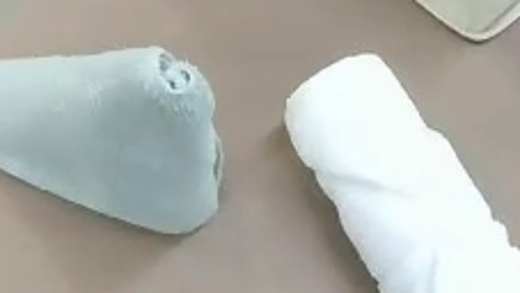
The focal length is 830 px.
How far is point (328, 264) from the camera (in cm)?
53.5
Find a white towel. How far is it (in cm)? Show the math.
Pixel: (461, 287)
Edge pixels: (363, 256), (472, 183)
Size in pixels = √((472 - 363)² + (256 - 183)²) = 131 px
Actual size ≈ 7.9 cm
Distance = focal length · actual size / size in pixels = 830 · 7.9 / 131 = 50.1 cm
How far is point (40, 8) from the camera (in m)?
0.591
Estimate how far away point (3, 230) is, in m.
0.510
